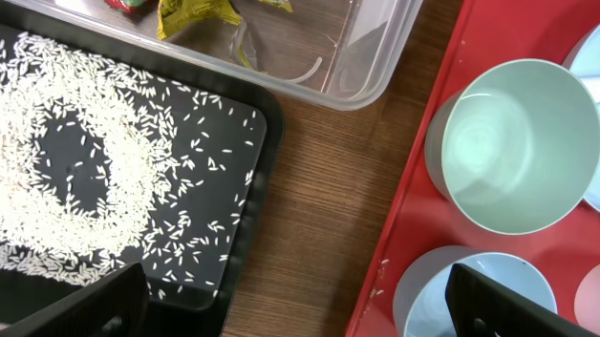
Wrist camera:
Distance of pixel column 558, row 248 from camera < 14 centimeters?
No.

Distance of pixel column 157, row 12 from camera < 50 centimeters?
Yes.

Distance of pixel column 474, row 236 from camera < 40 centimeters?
Yes.

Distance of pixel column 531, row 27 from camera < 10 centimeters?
No.

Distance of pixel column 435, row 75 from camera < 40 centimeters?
Yes.

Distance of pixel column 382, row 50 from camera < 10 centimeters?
No.

